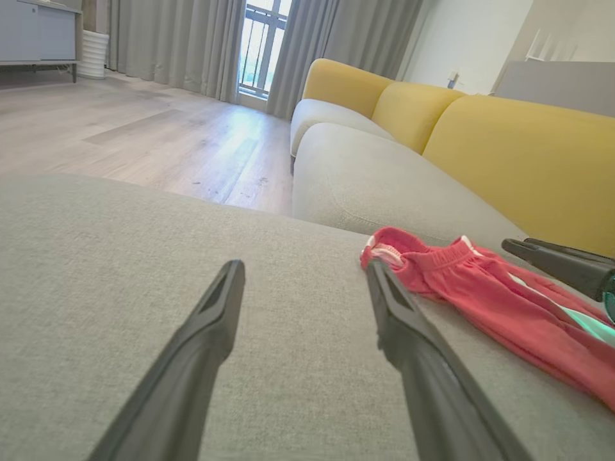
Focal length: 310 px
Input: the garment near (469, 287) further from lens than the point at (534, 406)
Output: Yep
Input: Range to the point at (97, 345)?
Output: 17.4 cm
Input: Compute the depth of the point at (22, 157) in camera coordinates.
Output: 111.8 cm
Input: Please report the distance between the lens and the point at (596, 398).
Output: 24.1 cm
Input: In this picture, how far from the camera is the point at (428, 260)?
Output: 29.2 cm
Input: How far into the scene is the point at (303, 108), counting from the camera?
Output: 215.9 cm
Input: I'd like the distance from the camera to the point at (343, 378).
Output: 19.8 cm
